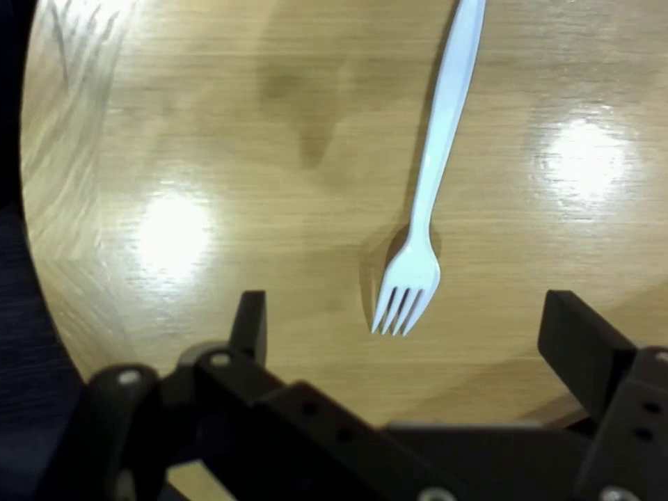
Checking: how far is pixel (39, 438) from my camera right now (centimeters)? About 96.7 cm.
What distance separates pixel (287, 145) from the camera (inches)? About 8.6 in.
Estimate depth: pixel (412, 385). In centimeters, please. About 28.0 cm.
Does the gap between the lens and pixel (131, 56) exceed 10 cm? Yes.
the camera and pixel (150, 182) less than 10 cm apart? No.
